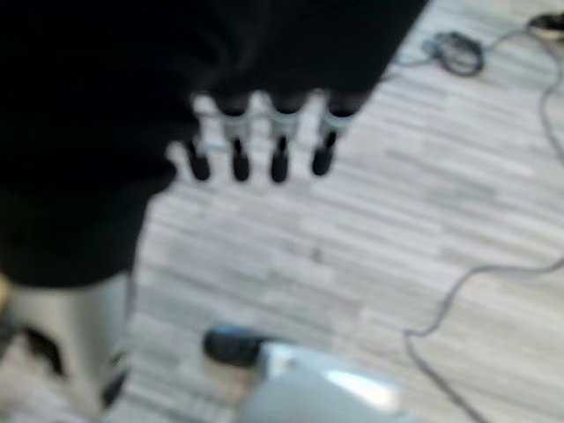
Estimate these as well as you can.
The distance between the camera and the point at (534,366) comes out to 56.9 cm.
The distance between the camera and the point at (337,88) comes out to 8.9 cm.
The distance between the camera and the point at (341,127) comes out to 12.5 cm.
The distance between the camera and the point at (72,389) comes out to 10.8 cm.
The distance between the camera and the point at (220,101) comes out to 11.1 cm.
The distance between the camera and the point at (448,73) comes out to 97.3 cm.
